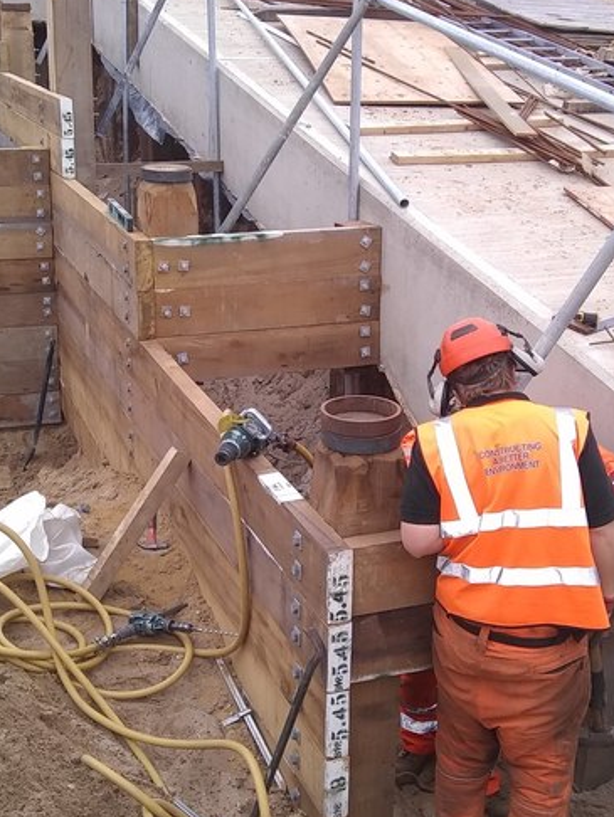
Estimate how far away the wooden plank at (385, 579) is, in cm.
401.2
